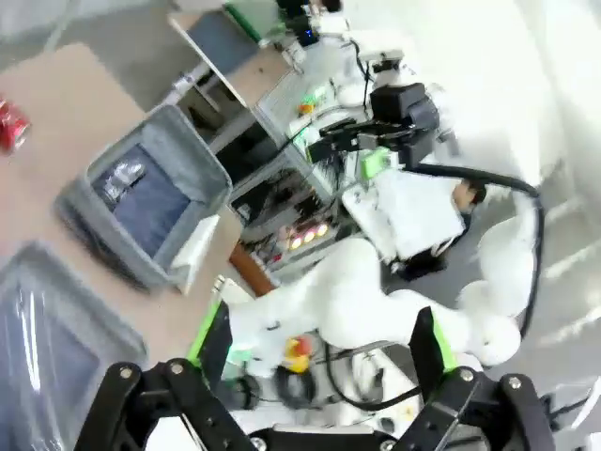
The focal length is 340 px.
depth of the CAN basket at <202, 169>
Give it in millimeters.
Roughly 652 millimeters.
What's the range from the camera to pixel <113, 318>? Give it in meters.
Pixel <113, 318> sits about 0.372 meters away.
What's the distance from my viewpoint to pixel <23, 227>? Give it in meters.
Somewhere near 0.372 meters.
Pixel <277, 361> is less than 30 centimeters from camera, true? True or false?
False.
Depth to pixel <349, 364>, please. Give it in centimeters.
Approximately 102.2 centimeters.
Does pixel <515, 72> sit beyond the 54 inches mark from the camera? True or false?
True.
